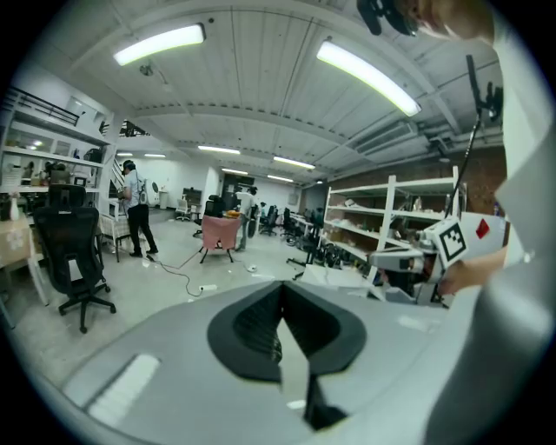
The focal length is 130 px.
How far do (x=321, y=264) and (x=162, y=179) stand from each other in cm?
604.5

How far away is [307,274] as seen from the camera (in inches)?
70.65

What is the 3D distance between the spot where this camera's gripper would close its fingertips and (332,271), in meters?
2.082

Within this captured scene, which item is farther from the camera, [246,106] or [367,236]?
[367,236]

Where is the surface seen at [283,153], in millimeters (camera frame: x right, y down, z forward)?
(157, -2132, 4062)

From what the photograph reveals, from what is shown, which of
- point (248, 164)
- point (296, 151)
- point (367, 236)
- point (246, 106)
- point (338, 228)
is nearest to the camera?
point (246, 106)

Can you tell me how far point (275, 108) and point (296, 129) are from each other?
0.550m

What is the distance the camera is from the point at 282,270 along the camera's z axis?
2.426 meters

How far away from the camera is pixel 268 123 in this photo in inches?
85.55

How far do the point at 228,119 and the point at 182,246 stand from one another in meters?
3.009

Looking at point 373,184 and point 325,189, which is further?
point 373,184

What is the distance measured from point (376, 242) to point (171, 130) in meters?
6.112

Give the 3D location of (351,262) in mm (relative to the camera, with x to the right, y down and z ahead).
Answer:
(1788, 1091, 2902)

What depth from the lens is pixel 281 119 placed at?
215.0 cm

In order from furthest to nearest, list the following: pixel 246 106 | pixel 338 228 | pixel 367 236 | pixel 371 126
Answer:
1. pixel 338 228
2. pixel 367 236
3. pixel 246 106
4. pixel 371 126

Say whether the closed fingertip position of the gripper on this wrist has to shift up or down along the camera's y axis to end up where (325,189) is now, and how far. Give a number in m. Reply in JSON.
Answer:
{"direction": "up", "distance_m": 0.484}

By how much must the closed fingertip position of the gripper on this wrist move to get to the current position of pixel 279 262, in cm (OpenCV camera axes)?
(0.1, 93.2, 266.1)

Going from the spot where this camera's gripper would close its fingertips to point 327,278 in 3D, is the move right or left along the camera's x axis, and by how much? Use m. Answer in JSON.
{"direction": "right", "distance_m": 0.643}

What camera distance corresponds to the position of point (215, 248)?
7.125 feet

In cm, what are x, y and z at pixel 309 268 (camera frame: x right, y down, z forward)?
(44.6, 72.8, 179.8)

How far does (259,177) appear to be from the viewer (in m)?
5.481

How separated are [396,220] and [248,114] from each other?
136.86 inches

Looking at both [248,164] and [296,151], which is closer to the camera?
[296,151]

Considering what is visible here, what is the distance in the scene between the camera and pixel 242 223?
120.06 inches

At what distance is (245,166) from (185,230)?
330.7 centimetres

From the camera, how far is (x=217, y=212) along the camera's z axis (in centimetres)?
398.5

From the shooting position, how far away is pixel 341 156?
11.181 feet
